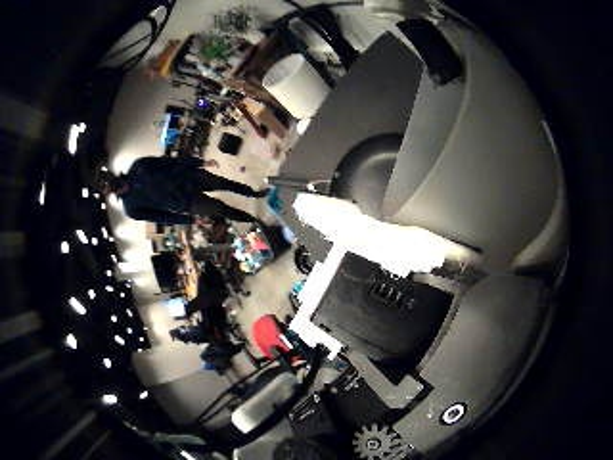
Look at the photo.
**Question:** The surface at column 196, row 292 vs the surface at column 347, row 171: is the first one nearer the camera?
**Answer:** no

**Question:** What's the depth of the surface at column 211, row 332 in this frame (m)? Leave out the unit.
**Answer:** 2.51

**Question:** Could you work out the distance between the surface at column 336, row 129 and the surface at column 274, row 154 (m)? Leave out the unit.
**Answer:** 1.58

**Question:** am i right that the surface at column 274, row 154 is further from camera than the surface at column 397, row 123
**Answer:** yes

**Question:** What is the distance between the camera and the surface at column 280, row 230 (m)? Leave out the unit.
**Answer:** 1.63

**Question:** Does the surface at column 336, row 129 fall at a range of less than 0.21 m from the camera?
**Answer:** no

